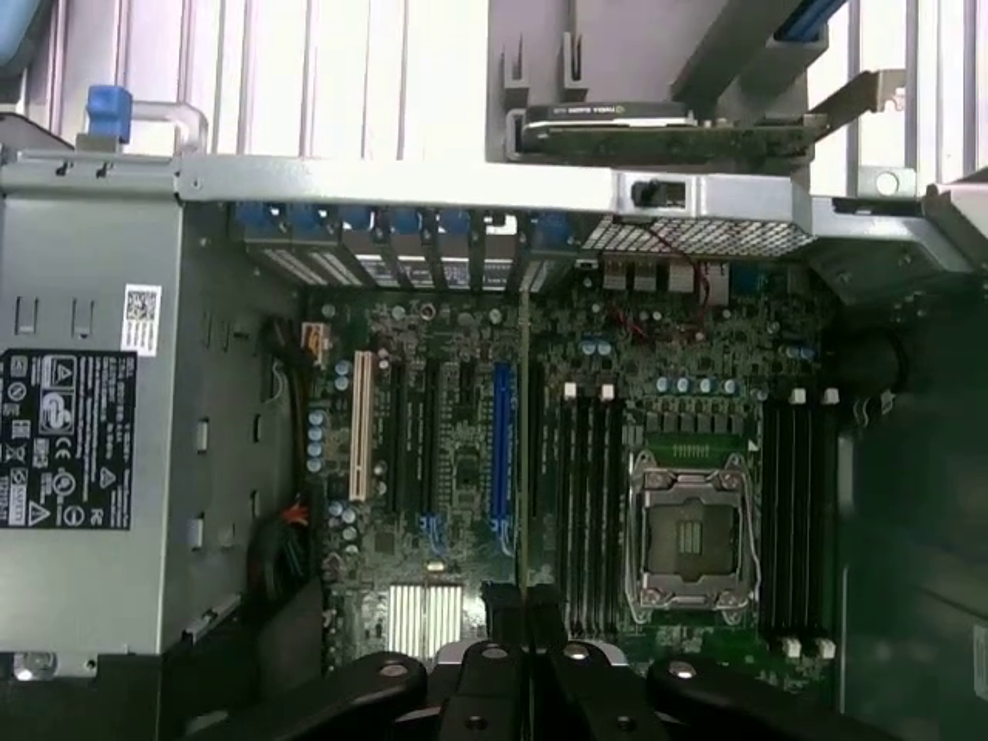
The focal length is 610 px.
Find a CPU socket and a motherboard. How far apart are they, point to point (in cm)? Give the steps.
CPU socket: pixel (690, 559), depth ≈ 36.3 cm
Motherboard: pixel (578, 439), depth ≈ 36.6 cm
Offset in the image plane ≈ 9.9 cm
Depth offset = 36.6 - 36.3 = 0.3 cm
Distance = sqrt(offset in the image plane^2 + depth offset^2) = sqrt(9.9^2 + 0.3^2) = 9.9 cm
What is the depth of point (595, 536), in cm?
36.3
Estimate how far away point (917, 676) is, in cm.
30.1
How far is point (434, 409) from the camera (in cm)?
35.8
